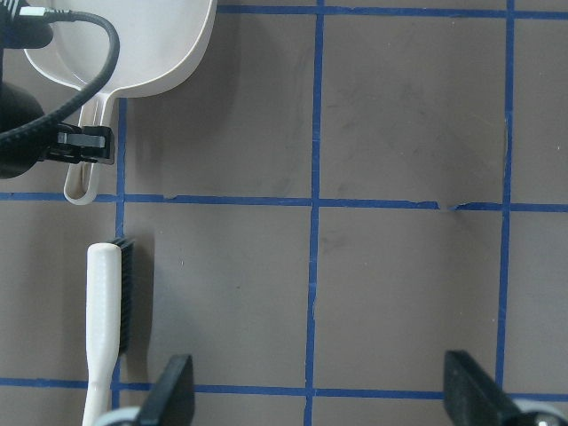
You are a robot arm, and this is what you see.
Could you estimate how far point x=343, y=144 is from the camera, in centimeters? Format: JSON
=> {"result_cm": 50.9}
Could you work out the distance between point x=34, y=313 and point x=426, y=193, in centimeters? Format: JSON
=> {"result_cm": 51.6}
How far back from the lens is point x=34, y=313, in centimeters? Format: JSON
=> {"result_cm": 51.8}
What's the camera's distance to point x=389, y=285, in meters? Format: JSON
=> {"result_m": 0.511}
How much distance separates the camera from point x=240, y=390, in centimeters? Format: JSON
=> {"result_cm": 51.6}
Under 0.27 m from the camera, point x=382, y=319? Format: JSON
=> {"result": false}
